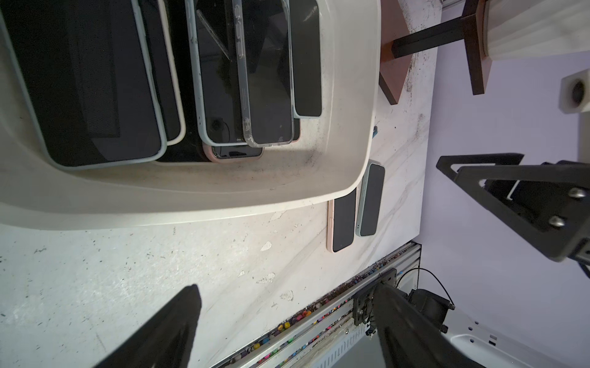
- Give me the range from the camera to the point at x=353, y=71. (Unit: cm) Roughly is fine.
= 31
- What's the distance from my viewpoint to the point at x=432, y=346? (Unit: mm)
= 63
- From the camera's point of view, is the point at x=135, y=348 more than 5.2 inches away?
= No
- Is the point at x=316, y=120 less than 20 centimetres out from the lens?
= No
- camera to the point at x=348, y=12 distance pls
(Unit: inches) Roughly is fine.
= 12
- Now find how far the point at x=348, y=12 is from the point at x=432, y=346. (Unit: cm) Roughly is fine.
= 37
